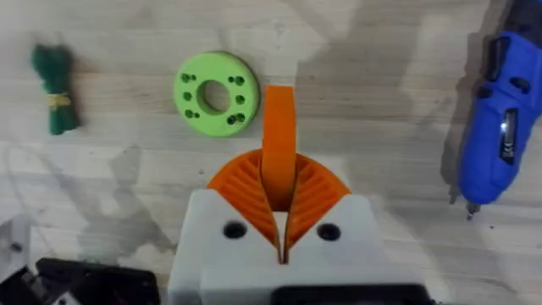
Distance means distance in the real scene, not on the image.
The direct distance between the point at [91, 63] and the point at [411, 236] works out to forty-two centimetres.
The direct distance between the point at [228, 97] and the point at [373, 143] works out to sixteen centimetres.
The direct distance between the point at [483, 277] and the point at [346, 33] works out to thirty-three centimetres.
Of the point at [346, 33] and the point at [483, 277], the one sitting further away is the point at [483, 277].
